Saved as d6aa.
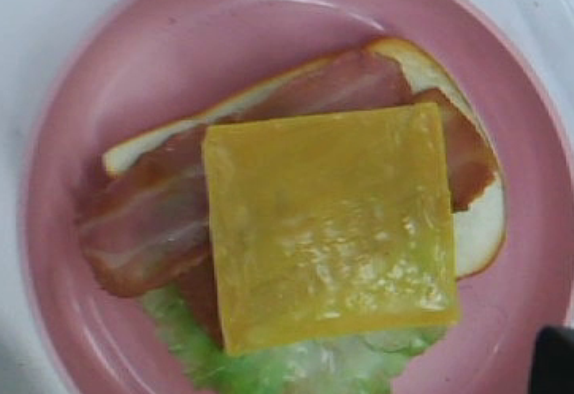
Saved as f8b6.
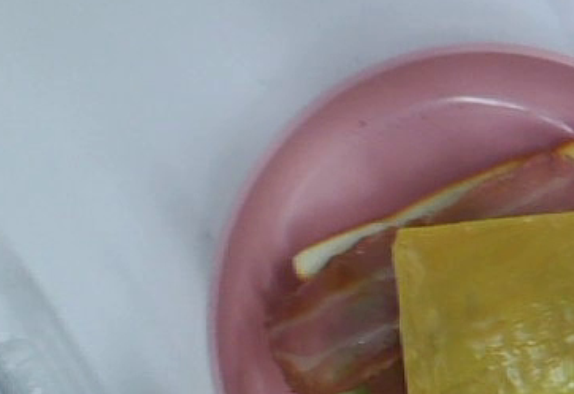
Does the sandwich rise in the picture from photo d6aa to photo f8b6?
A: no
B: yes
A
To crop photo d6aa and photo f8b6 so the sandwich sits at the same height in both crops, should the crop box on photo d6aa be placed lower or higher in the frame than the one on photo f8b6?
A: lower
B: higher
B
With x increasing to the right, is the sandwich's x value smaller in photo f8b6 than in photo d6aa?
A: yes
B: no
B
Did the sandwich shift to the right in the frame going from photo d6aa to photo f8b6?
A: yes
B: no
A
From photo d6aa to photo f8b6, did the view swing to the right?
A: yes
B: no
B
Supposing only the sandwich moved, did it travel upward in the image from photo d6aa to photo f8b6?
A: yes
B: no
B
